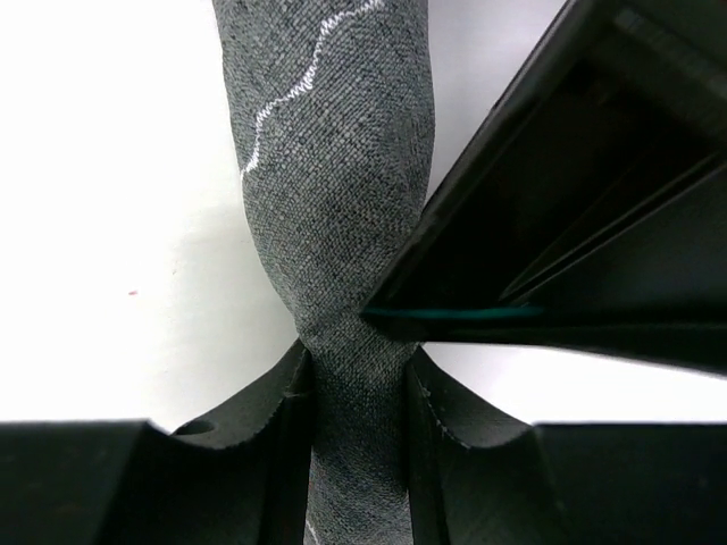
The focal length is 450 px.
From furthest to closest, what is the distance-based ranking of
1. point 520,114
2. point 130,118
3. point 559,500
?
point 130,118 > point 520,114 > point 559,500

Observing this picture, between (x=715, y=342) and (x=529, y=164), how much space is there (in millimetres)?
41

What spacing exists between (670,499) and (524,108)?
0.168 ft

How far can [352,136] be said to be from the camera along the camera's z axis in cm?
9.8

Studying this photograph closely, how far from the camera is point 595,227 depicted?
72 millimetres

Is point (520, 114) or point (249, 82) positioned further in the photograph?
point (249, 82)

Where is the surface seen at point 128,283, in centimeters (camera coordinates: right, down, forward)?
(-6.6, 0.3, 12.6)

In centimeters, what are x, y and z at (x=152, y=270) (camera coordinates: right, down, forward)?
(-6.0, -0.1, 12.7)

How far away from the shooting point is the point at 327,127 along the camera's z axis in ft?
0.321

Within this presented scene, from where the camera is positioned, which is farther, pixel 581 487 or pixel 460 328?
pixel 460 328

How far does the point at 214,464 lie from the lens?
4.5 cm

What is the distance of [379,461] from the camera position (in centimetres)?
11.6

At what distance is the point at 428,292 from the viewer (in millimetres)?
95

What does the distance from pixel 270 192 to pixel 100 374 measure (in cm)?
7.9

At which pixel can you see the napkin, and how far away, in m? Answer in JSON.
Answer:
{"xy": [329, 148], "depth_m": 0.098}

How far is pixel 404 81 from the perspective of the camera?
0.336ft

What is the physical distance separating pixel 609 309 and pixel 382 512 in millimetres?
84

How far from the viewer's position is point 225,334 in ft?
0.461
